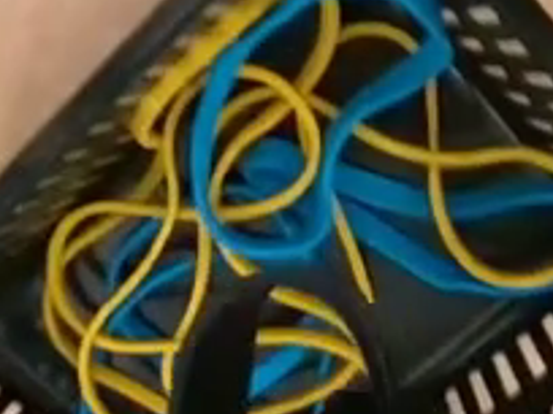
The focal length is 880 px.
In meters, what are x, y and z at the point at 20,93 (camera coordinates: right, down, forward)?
(-0.055, -0.024, 0.194)

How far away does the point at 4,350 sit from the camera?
20.8cm

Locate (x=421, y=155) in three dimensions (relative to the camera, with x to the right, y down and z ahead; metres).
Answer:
(0.029, -0.010, 0.180)

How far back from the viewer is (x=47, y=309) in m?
0.201

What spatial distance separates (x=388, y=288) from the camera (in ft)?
0.639

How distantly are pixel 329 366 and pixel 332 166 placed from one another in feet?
0.152

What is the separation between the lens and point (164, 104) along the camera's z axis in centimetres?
16.6

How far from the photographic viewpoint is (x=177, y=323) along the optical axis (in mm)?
199

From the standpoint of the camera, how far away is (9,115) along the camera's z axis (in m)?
0.195

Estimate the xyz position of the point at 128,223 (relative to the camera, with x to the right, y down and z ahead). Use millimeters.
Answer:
(-33, 4, 195)

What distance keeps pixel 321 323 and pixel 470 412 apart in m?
0.037

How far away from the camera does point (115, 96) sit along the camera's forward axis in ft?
0.443

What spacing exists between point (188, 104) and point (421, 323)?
0.072 metres

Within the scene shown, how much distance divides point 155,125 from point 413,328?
2.87 inches

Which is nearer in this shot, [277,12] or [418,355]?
[277,12]

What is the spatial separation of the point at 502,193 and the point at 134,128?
2.99 inches

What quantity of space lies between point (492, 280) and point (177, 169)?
0.070m

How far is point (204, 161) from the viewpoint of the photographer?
167 mm

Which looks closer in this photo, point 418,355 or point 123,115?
point 123,115

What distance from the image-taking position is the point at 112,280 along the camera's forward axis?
19.8cm
